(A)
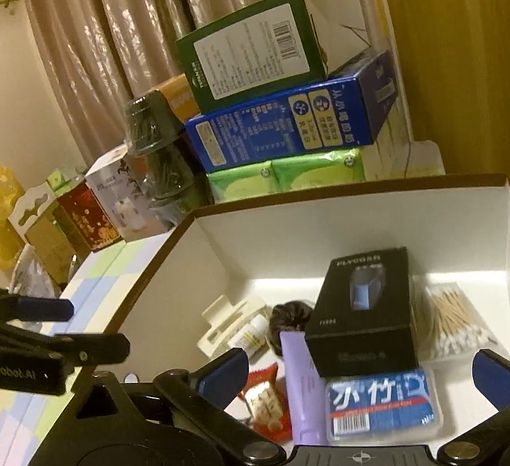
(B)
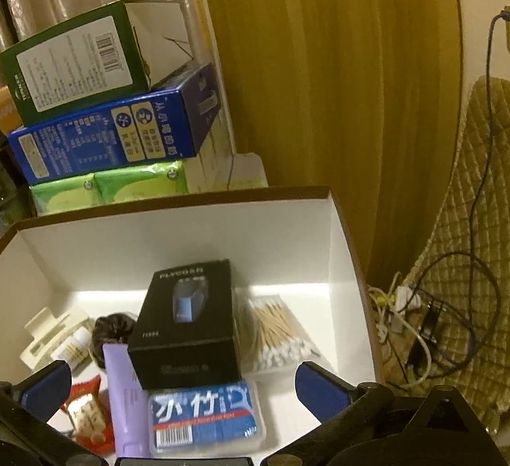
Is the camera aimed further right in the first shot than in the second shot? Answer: no
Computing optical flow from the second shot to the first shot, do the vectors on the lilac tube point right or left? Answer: right
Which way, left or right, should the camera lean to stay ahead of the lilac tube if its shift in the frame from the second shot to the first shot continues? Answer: right
